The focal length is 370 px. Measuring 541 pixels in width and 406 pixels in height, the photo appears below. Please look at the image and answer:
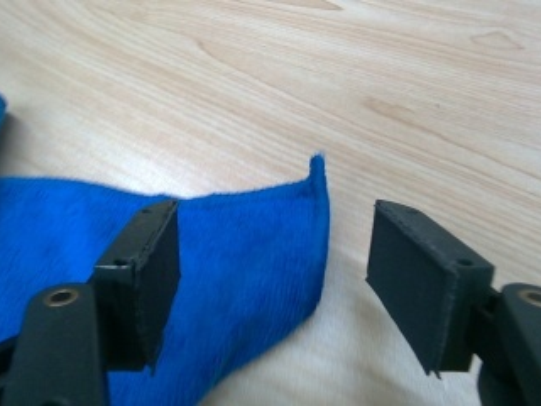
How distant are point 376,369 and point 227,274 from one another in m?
0.054

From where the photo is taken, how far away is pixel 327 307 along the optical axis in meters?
0.125

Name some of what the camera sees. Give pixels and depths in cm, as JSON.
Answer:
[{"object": "cloth", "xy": [225, 254], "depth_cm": 11.7}]

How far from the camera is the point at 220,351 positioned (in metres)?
0.115

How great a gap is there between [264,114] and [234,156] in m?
0.025

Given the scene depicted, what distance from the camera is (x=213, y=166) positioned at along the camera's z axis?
0.152 m

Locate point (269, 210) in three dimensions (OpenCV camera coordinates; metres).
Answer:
(-0.001, 0.003, 0.138)

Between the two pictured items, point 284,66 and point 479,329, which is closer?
point 479,329

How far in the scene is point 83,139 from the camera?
164 millimetres

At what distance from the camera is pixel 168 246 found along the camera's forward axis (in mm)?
83

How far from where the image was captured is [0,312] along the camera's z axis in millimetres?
109

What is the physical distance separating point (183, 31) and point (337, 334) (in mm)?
167

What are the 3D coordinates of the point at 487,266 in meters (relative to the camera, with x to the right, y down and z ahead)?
(0.039, 0.011, 0.069)

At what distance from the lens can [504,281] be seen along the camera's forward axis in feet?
0.411

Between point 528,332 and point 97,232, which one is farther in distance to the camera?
point 97,232

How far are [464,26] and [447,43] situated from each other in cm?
1.5

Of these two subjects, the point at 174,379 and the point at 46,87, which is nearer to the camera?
the point at 174,379

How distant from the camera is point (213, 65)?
179 millimetres
